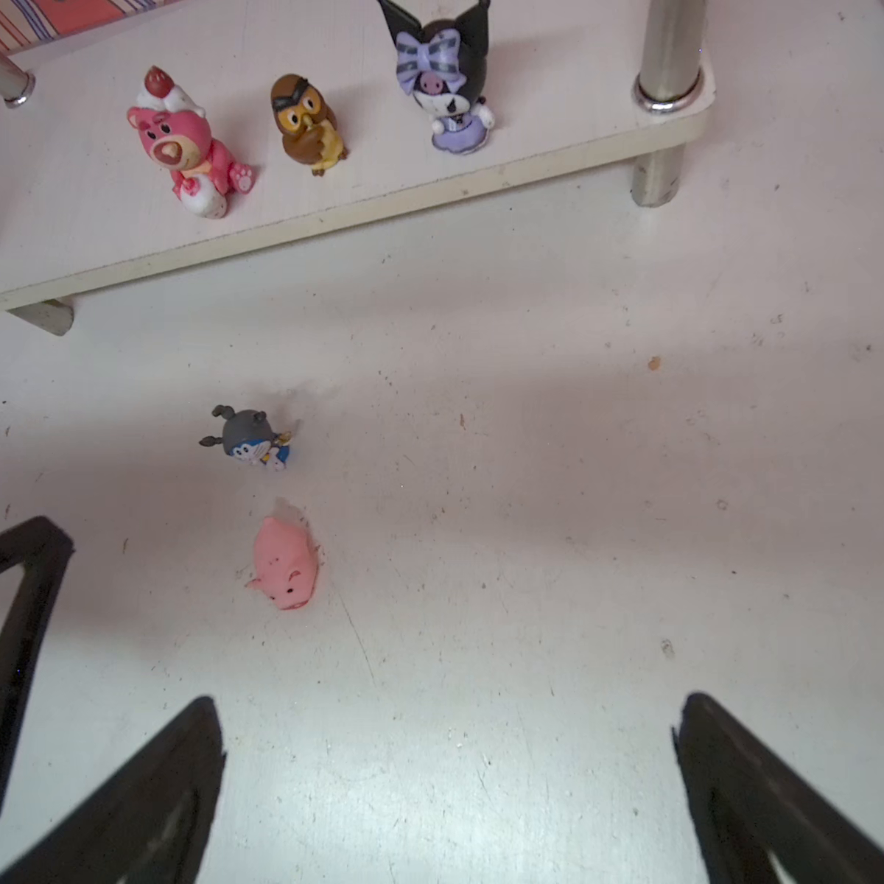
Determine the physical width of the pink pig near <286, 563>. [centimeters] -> 3.5 centimeters
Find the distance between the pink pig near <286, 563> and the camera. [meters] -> 0.280 meters
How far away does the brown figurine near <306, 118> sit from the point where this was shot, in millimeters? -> 257 millimeters
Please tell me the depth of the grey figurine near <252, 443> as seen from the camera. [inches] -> 11.6 inches
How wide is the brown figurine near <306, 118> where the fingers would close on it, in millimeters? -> 30 millimeters
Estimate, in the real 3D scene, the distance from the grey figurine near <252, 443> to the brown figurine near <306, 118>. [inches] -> 6.6 inches
